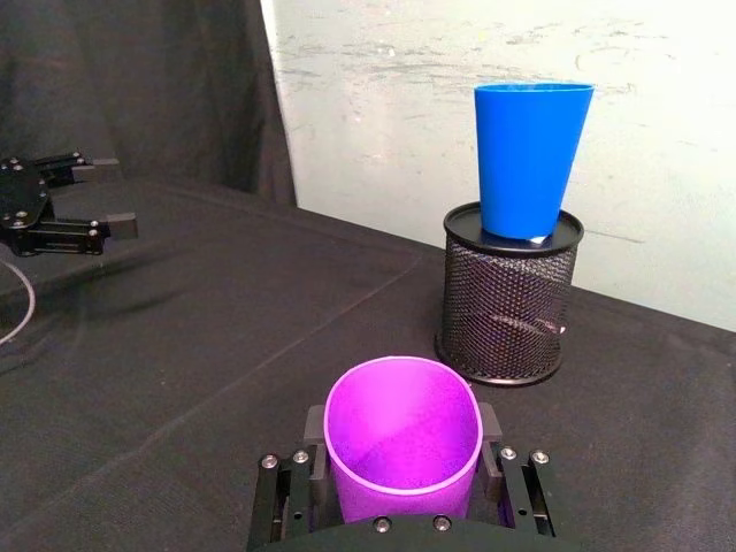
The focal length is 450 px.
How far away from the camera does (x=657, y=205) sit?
0.578 meters

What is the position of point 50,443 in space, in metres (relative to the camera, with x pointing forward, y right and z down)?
(0.263, -0.186, 0.098)

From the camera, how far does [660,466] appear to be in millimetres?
236

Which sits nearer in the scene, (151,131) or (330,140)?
(151,131)

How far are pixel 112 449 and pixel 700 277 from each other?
0.666 m

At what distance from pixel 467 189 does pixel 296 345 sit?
51.4 cm

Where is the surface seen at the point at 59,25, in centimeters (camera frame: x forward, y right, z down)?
(69.3, -47.5, -38.7)

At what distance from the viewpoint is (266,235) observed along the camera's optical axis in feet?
1.793

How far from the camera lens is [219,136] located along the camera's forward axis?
911 mm

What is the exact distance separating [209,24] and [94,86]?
0.780 feet

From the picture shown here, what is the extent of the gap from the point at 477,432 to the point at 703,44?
56.6cm

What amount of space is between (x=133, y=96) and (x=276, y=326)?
64.1cm

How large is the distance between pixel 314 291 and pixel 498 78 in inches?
17.89

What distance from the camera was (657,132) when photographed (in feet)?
1.798

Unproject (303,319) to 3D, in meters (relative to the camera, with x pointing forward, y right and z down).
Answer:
(0.376, -0.053, 0.035)

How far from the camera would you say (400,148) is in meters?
0.827

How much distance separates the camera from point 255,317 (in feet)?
1.241

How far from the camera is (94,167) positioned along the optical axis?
369 millimetres

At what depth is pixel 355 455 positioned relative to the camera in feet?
0.642

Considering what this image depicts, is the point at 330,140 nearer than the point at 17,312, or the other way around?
the point at 17,312

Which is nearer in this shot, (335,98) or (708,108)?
(708,108)

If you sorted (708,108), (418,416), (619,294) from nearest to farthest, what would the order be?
(418,416) → (708,108) → (619,294)

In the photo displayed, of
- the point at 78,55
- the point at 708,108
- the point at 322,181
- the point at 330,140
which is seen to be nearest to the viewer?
the point at 708,108
